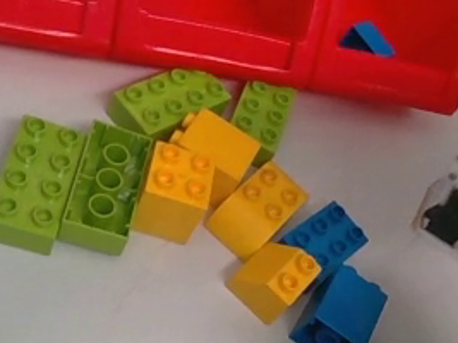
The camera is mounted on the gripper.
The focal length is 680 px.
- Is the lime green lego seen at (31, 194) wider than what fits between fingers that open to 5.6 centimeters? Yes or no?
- No
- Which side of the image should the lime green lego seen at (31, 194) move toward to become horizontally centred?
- Right
